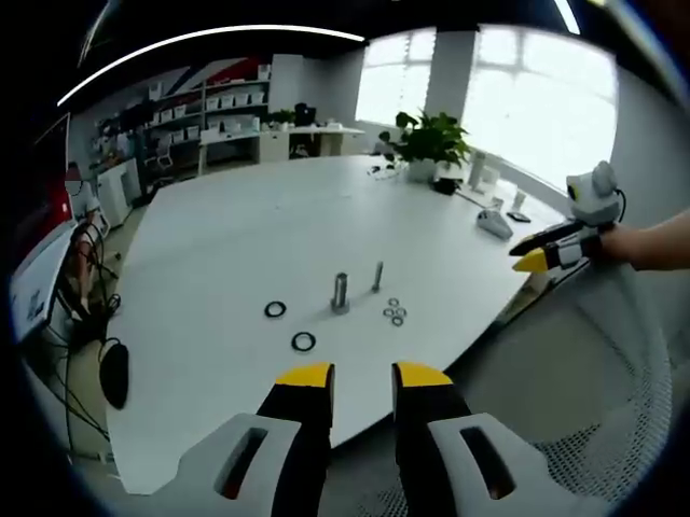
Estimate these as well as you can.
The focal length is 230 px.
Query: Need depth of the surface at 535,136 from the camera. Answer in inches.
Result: Somewhere near 63.0 inches.
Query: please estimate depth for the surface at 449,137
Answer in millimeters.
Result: I'd estimate 848 millimeters.
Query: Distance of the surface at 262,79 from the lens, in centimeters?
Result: 336.0 centimeters, roughly.
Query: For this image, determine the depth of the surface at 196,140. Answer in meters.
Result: Roughly 3.350 meters from the viewpoint.
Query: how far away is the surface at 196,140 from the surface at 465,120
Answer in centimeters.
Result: I get 489.4 centimeters.
